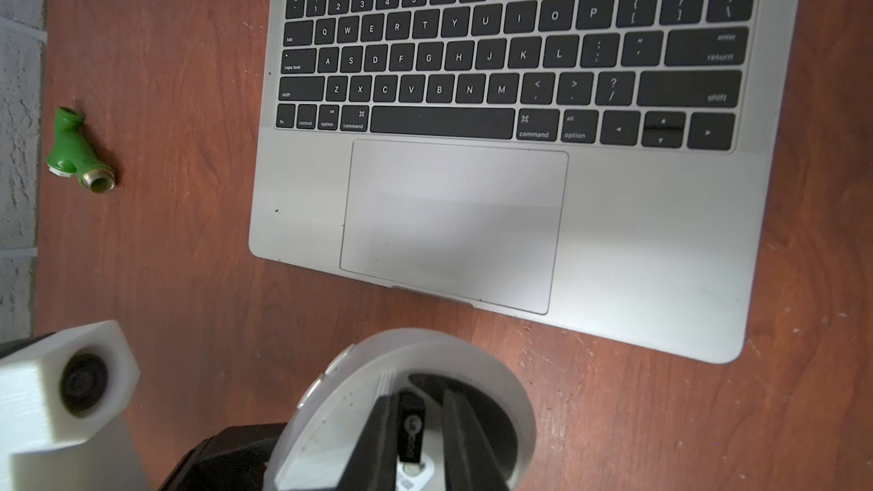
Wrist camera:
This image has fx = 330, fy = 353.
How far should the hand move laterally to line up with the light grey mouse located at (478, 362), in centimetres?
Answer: 1.5 centimetres to the right
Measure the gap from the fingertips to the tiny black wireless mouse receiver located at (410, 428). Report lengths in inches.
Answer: 0.4 inches
